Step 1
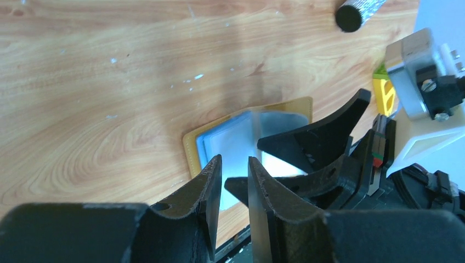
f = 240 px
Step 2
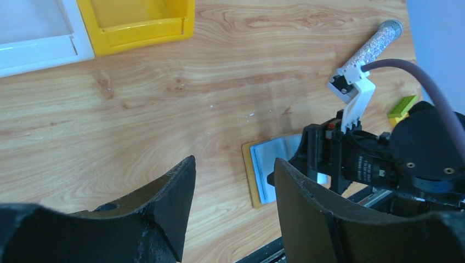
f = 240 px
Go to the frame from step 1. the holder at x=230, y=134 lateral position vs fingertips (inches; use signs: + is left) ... +0.2
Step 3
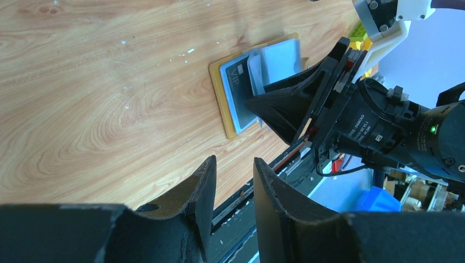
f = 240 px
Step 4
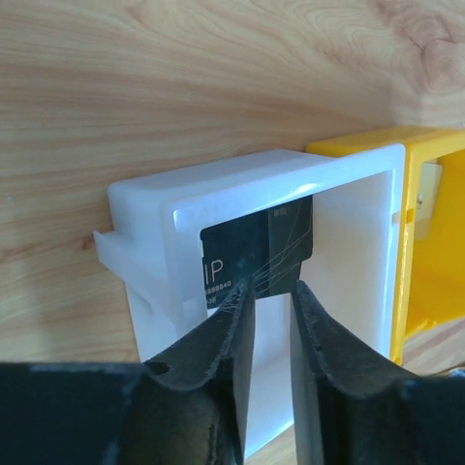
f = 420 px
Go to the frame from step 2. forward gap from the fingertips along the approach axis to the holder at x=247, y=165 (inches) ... 4.5
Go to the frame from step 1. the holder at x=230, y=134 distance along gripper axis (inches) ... 2.7
